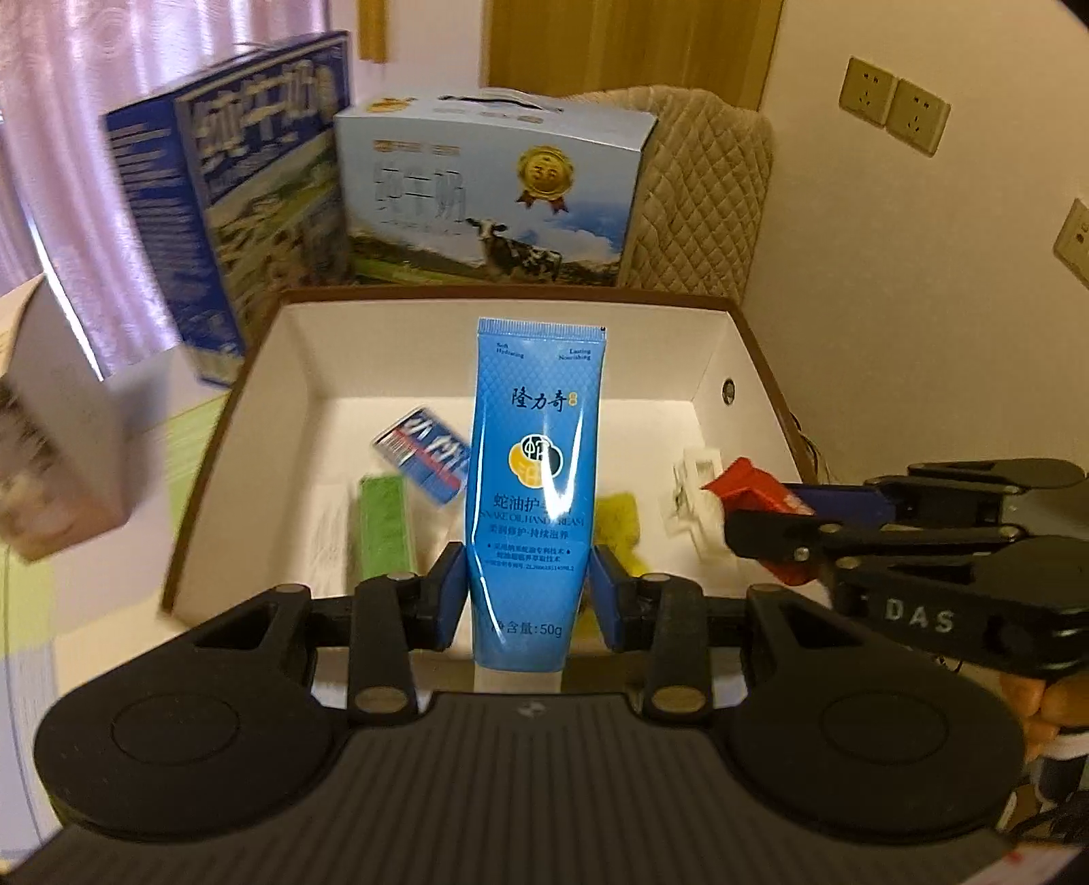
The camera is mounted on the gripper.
Prompt: Would a ruler show the blue tube as wider than 2.7 in? Answer yes or no.
Response: No

Prompt: What distance is the blue tube from the camera at, in inches?
Response: 6.7 in

